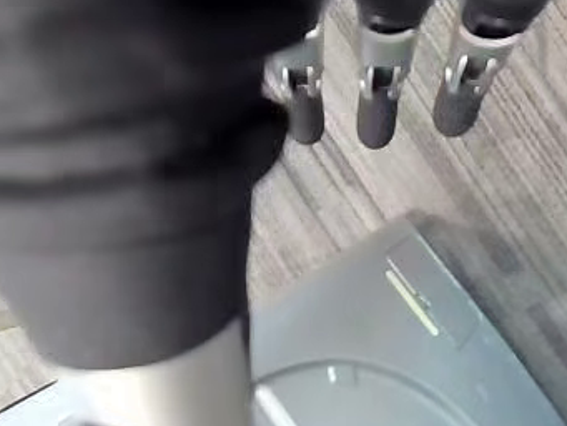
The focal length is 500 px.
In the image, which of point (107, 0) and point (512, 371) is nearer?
point (107, 0)

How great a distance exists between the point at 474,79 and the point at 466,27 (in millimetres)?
20

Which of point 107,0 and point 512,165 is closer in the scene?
point 107,0

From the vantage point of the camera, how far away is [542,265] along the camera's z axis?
595 millimetres

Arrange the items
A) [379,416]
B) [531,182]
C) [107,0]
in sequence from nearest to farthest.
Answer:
[107,0]
[379,416]
[531,182]

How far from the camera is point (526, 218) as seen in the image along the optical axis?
592 millimetres

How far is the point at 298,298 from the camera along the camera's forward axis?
0.518 metres

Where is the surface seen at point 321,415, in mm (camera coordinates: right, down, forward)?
(35, 181, 451)

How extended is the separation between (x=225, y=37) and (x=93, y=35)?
0.012m

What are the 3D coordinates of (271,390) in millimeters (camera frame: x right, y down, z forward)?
(-9, 152, 440)

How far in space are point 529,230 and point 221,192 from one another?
62.0 centimetres

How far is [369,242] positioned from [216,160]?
23.86 inches

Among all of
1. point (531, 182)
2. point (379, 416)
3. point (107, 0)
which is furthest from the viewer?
point (531, 182)

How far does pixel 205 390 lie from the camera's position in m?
0.072

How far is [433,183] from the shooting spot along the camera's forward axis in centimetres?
65.7

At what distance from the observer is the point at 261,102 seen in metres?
0.062

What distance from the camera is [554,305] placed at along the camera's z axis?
59.9 cm

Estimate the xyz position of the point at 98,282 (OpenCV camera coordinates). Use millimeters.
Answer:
(-20, 8, 60)

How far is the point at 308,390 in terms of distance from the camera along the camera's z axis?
459 mm

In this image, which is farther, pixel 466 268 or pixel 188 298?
pixel 466 268

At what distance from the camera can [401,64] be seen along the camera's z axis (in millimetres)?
152

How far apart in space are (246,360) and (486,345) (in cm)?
65.0

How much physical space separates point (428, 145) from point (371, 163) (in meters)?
0.092
